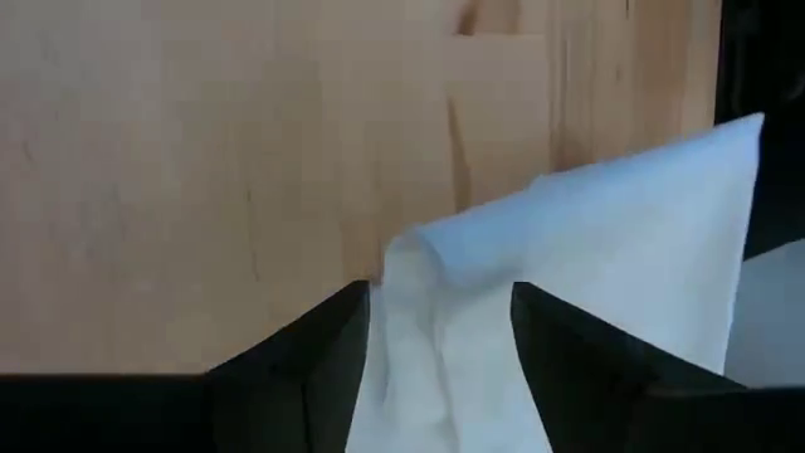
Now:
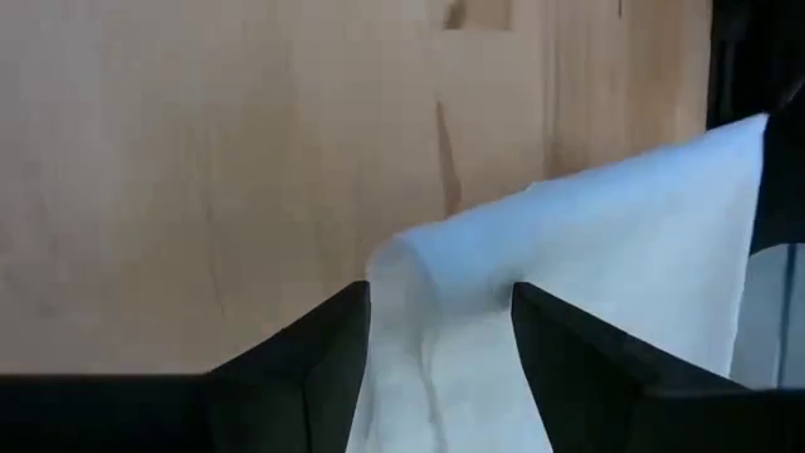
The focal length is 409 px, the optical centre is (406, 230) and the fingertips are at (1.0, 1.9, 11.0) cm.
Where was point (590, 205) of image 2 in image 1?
[588, 202]
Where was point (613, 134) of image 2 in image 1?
[619, 126]
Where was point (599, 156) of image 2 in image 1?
[605, 147]
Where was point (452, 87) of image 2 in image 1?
[461, 83]
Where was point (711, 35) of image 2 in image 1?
[720, 30]
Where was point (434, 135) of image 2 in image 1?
[445, 128]
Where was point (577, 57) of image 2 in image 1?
[584, 55]
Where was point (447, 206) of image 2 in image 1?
[458, 195]
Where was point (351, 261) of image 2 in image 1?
[371, 244]
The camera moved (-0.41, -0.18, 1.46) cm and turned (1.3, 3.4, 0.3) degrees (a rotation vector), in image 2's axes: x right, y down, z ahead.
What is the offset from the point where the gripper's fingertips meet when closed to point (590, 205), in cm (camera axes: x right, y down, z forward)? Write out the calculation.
Same point in image 1: (588, 202)
Lens distortion: small
With the camera's turn undone = (588, 202) rotated by (-1.3, -3.4, -0.3) degrees = (559, 211)
Parallax in x = 559 - 590 = -31 px
Pixels from centre = 559 - 406 = 153 px
Depth = (focal length * move right - pixels from centre * move ahead) / parallax = (409 * (-0.41) - 153 * 1.46) / (-31) = (-167.69 - 223.38) / (-31) = -391.07 / (-31) = 12.6 cm
Right of the camera = (x - centre x) * depth / focal length = (590 - 406) * 12.6 / 409 = 5.7 cm
Down from the camera = (y - centre y) * depth / focal length = (205 - 230) * 12.6 / 409 = -0.8 cm
Offset = (right, down, depth) - fingertips = (5.7, -0.8, 12.6) - (1.0, 1.9, 11.0) = (4.7, -2.7, 1.6) cm
Would closing now pinch that exact spot? no
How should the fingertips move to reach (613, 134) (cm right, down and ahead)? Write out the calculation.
Same point in image 1: (619, 126)
Lens distortion: small
With the camera's turn undone = (619, 126) rotated by (-1.3, -3.4, -0.3) degrees = (587, 138)
Parallax in x = 587 - 613 = -26 px
Pixels from centre = 587 - 406 = 181 px
Depth = (focal length * move right - pixels from centre * move ahead) / parallax = (409 * (-0.41) - 181 * 1.46) / (-26) = (-167.69 - 264.26) / (-26) = -431.95 / (-26) = 16.6 cm
Right of the camera = (x - centre x) * depth / focal length = (613 - 406) * 16.6 / 409 = 8.4 cm
Down from the camera = (y - centre y) * depth / focal length = (134 - 230) * 16.6 / 409 = -3.9 cm
Offset = (right, down, depth) - fingertips = (8.4, -3.9, 16.6) - (1.0, 1.9, 11.0) = (7.4, -5.8, 5.6) cm
Would closing now pinch that exact spot? no
